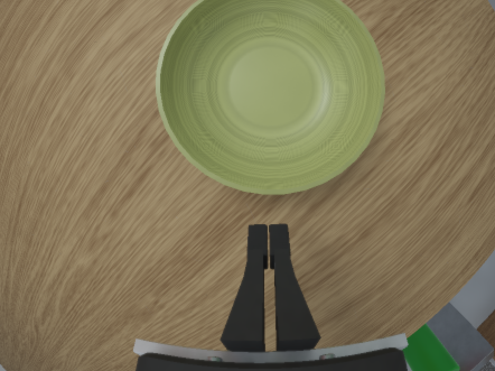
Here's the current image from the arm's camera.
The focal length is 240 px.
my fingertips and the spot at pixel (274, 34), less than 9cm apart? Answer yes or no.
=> no
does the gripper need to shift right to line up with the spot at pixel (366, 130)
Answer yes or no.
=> yes
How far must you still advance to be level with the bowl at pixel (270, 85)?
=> 9.3cm
